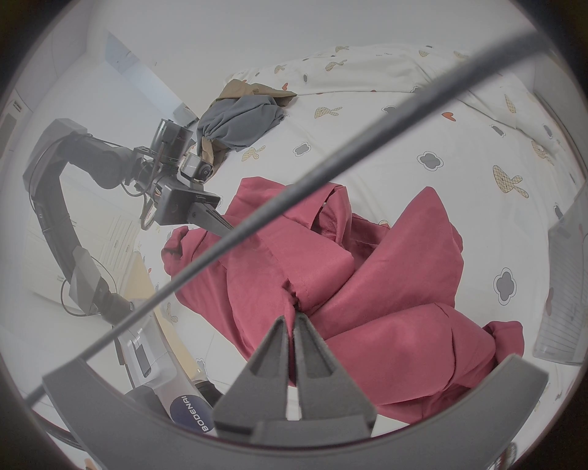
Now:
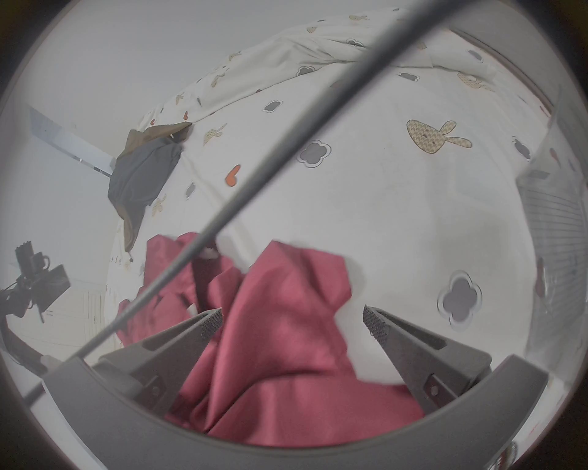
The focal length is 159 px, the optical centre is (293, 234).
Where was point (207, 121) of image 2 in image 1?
[314, 98]
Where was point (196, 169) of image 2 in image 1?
[309, 134]
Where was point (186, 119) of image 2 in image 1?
[286, 89]
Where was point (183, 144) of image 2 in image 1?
[286, 110]
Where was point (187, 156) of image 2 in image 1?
[294, 121]
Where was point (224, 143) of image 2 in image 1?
[342, 123]
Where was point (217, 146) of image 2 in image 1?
[334, 123]
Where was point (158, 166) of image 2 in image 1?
[261, 119]
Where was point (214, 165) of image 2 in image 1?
[333, 137]
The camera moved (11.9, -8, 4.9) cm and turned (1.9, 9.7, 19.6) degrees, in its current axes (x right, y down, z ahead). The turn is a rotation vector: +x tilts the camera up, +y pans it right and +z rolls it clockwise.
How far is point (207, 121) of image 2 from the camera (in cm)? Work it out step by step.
Match in image 1: (314, 98)
Lens distortion: too large to triangulate
Depth: about 41.5 cm
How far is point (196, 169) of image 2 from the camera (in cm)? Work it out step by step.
Match in image 1: (309, 134)
Lens distortion: too large to triangulate
Depth: about 32.2 cm
